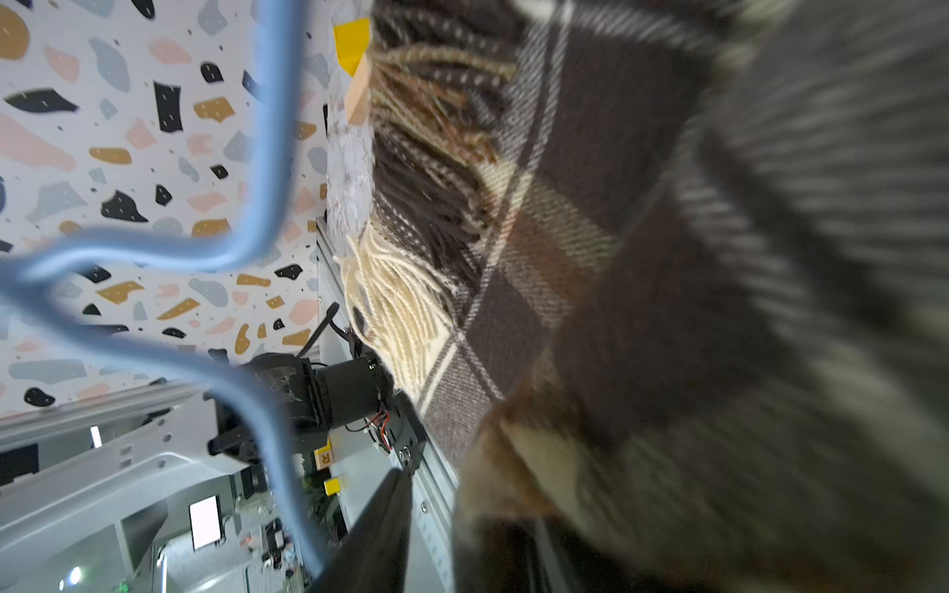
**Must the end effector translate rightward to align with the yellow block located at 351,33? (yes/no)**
No.

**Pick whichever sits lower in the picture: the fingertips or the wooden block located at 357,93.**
The fingertips.

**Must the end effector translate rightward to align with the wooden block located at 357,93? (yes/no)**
No.

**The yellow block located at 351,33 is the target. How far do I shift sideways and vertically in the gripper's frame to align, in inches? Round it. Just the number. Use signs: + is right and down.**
-4, -6

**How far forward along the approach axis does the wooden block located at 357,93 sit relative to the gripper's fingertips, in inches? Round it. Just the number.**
11

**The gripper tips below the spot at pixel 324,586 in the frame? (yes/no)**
No.

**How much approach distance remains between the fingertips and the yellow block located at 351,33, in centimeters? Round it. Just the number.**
29

